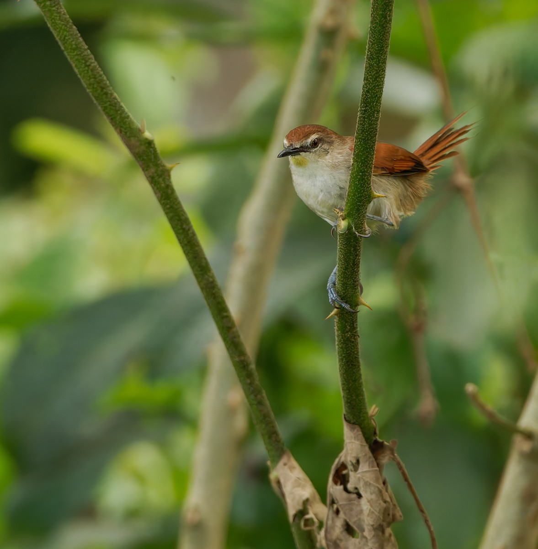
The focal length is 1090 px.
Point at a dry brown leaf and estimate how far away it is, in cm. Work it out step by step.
Location: (299, 494)
Edge pixels: (280, 459), (323, 545)
Span in pixels = sqrt((323 - 280)^2 + (545 - 459)^2) = 96 px
Physical span: about 5.3 cm
Distance = focal length * physical span / span in pixels = 1090 * 5.3 / 96 = 60.2 cm
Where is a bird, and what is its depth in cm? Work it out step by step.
Location: (387, 176)
Edge pixels: (294, 186), (457, 153)
Span in pixels = sqrt((457 - 294)^2 + (186 - 153)^2) = 166 px
Physical span: about 9.4 cm
Distance = focal length * physical span / span in pixels = 1090 * 9.4 / 166 = 61.7 cm
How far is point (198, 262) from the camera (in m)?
0.552
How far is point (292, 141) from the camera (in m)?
0.641
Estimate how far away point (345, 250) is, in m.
0.502
